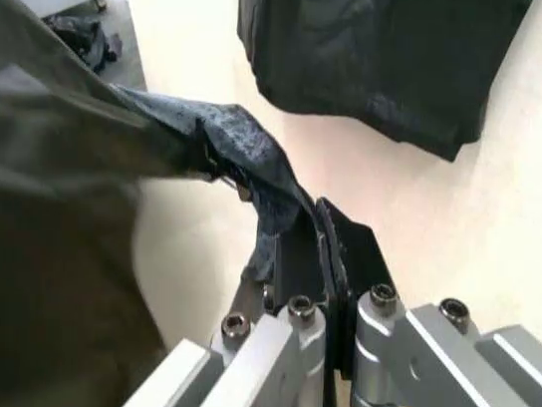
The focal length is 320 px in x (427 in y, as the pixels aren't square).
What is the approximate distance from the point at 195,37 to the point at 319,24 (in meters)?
0.379

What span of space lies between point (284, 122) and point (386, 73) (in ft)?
0.758

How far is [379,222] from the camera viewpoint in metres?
0.457

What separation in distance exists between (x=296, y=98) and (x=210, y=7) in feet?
0.979

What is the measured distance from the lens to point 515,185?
12.03 inches

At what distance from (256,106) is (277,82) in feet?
0.801

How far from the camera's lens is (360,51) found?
294 mm

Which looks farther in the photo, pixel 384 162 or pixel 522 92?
pixel 384 162

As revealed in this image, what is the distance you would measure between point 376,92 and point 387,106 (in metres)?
0.015

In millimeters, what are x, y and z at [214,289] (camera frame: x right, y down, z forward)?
(-111, 129, 649)

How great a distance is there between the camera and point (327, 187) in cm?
50.5

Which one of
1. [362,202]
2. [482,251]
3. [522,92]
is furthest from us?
[362,202]

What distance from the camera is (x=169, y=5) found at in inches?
24.33

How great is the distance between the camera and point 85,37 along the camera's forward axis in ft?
3.170

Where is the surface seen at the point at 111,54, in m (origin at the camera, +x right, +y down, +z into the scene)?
(-0.501, -0.351, 1.043)

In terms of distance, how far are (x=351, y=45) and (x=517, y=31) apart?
12.8cm

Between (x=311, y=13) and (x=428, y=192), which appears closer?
(x=311, y=13)

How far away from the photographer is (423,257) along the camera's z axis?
1.386 ft

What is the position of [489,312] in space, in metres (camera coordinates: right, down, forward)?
(0.269, 0.100, 0.381)

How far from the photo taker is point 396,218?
16.95 inches

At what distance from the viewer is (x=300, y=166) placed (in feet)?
1.743

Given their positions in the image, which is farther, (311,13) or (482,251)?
(482,251)

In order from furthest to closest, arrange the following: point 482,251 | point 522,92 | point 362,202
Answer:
point 362,202 > point 482,251 > point 522,92
